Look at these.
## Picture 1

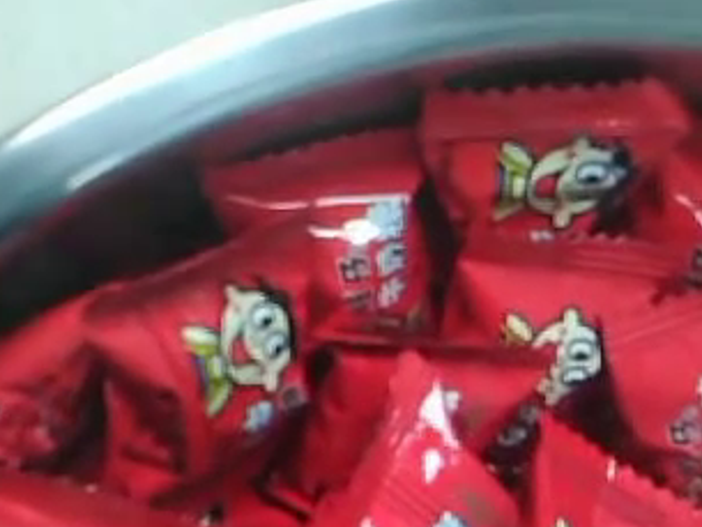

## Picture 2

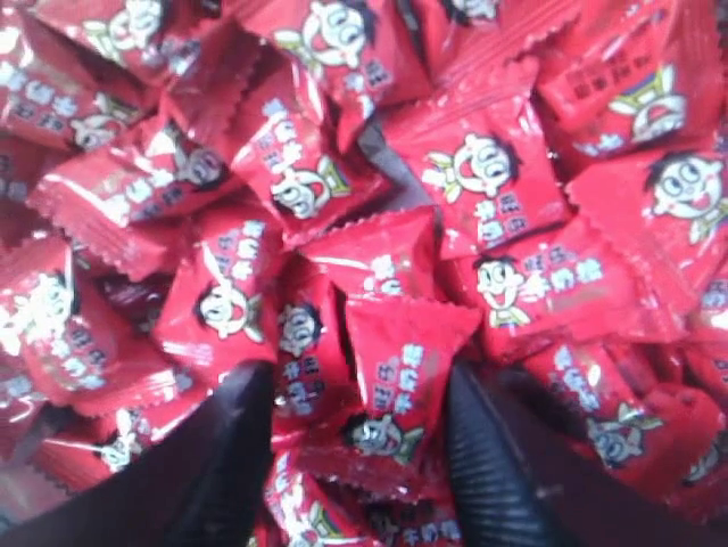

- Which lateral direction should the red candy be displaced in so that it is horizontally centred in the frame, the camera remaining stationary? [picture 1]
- left
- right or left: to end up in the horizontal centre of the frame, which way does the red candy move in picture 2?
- right
